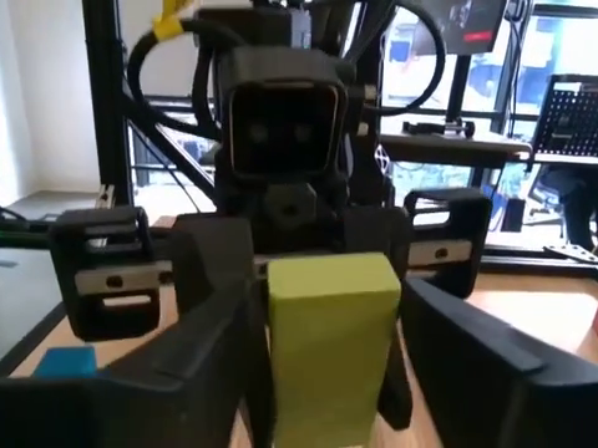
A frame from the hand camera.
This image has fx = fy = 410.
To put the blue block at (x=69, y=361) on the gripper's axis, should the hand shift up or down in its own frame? down
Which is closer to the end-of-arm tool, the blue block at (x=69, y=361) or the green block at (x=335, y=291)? the green block
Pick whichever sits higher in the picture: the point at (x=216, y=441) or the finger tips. the finger tips
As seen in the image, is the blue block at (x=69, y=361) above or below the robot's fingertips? below
